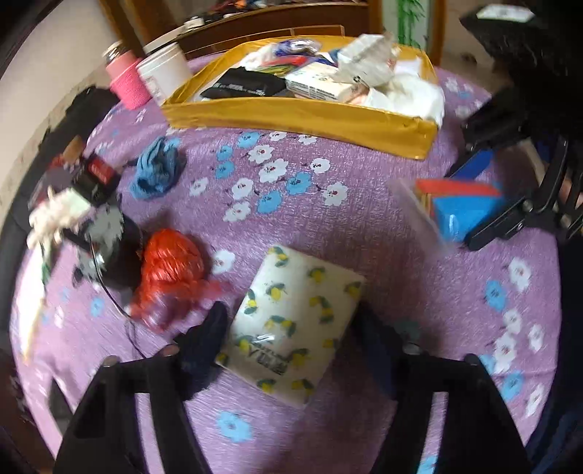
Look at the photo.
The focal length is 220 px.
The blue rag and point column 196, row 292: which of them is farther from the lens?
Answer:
blue rag
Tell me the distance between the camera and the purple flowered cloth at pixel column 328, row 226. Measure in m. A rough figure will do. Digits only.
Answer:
0.15
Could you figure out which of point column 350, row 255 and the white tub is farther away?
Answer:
white tub
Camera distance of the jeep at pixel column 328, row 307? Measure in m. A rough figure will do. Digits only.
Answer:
Jeep not found
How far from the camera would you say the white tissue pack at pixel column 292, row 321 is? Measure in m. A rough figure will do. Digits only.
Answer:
0.10
